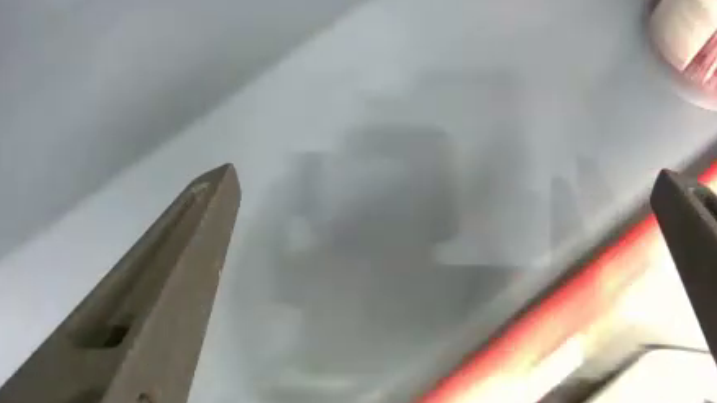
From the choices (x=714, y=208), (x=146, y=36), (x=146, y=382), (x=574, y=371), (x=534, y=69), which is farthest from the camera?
(x=146, y=36)

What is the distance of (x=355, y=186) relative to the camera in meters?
0.206

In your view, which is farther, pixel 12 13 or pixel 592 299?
pixel 12 13

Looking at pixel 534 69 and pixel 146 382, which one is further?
pixel 534 69

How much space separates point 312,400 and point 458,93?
12.7 cm

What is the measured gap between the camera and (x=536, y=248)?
184 millimetres

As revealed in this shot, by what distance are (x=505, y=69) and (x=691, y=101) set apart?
0.232ft

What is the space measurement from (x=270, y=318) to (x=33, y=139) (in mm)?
136

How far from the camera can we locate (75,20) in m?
0.259

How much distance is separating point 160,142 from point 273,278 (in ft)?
0.256

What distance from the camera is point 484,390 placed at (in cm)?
17.9

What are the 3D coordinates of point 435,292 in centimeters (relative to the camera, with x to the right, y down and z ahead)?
(2.8, 3.3, 18.7)

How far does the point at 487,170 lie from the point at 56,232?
0.173 metres

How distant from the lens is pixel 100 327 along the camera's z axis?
8.3 cm

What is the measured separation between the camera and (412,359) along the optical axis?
18.1 cm

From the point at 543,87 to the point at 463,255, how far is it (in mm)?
74

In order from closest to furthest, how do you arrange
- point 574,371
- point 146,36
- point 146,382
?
point 146,382 < point 574,371 < point 146,36

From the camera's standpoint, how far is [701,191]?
0.108 metres

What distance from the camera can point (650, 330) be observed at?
0.178 metres

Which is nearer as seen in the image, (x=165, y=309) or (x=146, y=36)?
(x=165, y=309)

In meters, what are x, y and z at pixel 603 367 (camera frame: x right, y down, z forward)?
(0.085, 0.058, 0.177)

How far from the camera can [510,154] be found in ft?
0.647

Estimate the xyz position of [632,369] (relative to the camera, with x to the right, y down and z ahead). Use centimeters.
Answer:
(9.4, 5.8, 17.3)
